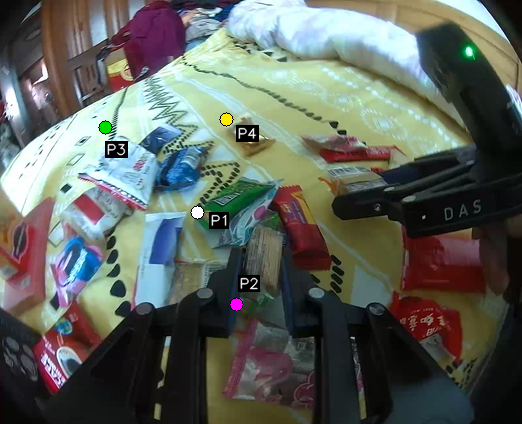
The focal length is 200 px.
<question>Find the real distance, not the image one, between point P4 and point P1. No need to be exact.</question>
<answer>20 cm</answer>
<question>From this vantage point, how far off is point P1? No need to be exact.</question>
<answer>18 cm</answer>
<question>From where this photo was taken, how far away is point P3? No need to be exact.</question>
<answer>35 cm</answer>
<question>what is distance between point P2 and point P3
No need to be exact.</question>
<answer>51 cm</answer>
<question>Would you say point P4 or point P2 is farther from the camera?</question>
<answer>Point P4</answer>
